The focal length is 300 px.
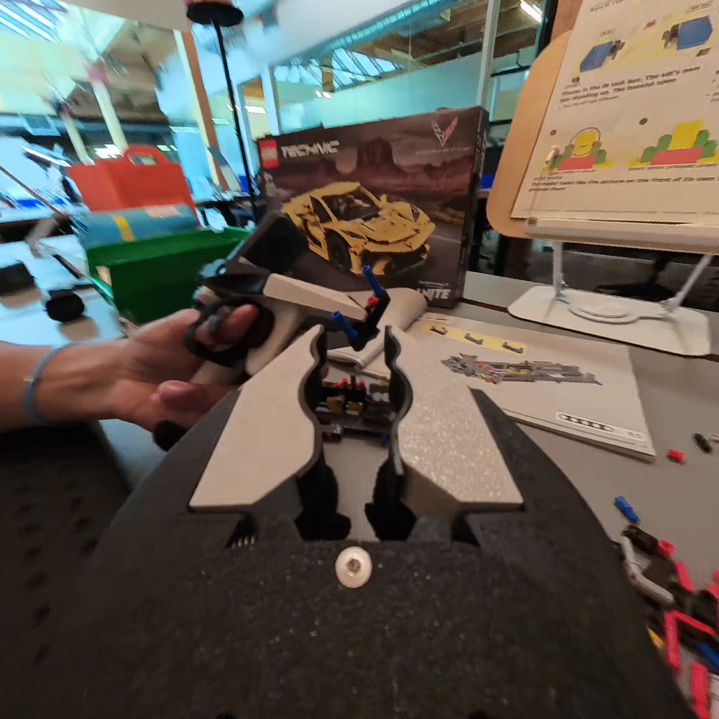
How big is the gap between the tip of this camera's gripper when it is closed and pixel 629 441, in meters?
0.250

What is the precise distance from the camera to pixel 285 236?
0.264 m

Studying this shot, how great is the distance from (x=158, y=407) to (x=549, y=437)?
30.1cm

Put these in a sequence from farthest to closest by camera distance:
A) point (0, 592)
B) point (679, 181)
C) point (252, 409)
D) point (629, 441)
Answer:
point (679, 181) > point (629, 441) > point (0, 592) > point (252, 409)

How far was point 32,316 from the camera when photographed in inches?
21.85

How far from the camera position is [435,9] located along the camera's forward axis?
3410mm

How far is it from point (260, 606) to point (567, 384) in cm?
35.3

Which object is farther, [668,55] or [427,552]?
[668,55]

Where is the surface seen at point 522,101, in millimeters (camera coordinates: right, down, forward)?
(216, -341, 399)

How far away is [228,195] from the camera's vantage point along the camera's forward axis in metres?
3.318

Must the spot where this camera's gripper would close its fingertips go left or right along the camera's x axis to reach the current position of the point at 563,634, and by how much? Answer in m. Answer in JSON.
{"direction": "right", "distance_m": 0.030}

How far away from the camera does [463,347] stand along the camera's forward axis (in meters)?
0.384

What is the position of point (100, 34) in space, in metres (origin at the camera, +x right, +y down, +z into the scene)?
(-3.799, -4.764, 4.419)

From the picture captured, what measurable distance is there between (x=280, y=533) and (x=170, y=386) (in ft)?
0.537

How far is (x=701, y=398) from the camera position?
28.9 cm

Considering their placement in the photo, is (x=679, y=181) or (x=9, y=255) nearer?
(x=679, y=181)

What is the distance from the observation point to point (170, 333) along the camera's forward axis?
0.206 metres

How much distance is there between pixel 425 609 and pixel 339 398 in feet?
0.756

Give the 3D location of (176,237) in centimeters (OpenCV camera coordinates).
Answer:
(-40.6, -27.1, 67.1)

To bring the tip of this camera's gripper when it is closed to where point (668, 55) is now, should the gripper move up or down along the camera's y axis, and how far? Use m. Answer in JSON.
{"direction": "up", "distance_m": 0.297}

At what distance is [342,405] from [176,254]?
0.424 m

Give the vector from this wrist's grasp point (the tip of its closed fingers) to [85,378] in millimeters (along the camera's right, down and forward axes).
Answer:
(-197, 29, 65)

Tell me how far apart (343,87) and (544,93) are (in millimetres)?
5743

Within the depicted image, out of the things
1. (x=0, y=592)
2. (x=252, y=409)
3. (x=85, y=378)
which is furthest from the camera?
(x=85, y=378)

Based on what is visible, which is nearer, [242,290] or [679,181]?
[242,290]

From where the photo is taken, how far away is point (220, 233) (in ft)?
2.389

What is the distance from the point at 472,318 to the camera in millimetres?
465
